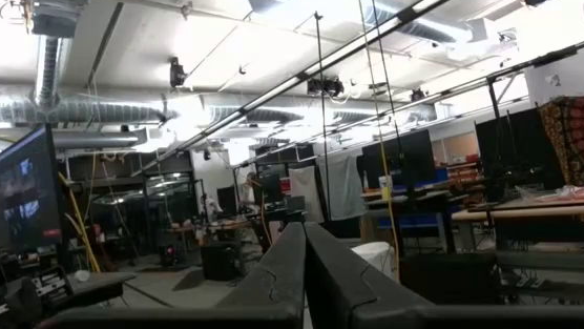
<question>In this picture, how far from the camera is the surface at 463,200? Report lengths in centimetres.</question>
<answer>283.3 centimetres</answer>
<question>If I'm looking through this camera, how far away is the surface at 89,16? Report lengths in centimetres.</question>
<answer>330.6 centimetres</answer>
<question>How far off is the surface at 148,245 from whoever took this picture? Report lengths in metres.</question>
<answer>5.625 metres</answer>
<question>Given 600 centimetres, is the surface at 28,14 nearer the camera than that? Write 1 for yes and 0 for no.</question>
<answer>1</answer>
